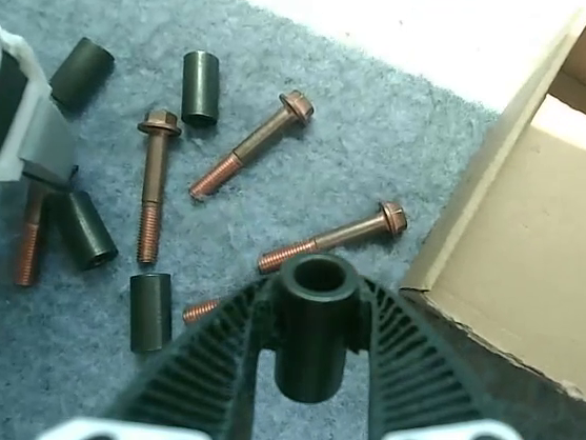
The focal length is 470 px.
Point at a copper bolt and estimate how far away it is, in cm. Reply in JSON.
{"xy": [297, 108], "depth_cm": 23.6}
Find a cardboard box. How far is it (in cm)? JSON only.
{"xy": [538, 259], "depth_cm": 24.0}
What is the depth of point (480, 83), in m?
0.259
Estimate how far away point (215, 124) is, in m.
0.245
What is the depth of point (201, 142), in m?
0.246
